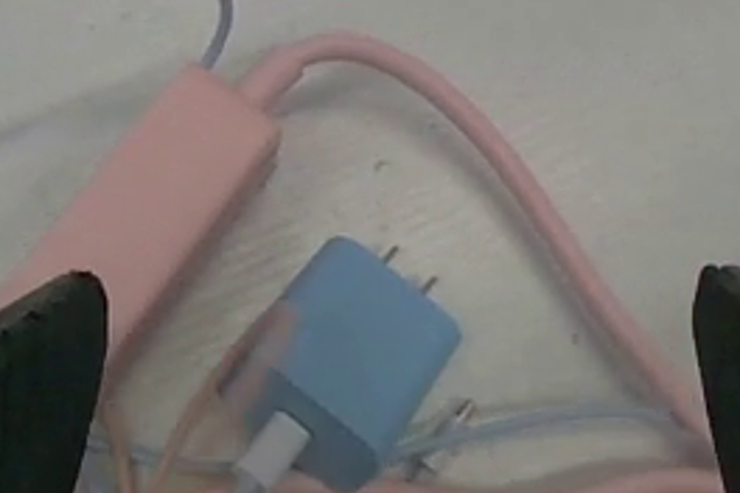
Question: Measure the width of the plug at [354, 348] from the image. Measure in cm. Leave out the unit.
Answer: 3.9

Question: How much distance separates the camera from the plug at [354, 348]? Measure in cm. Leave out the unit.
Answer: 24.7

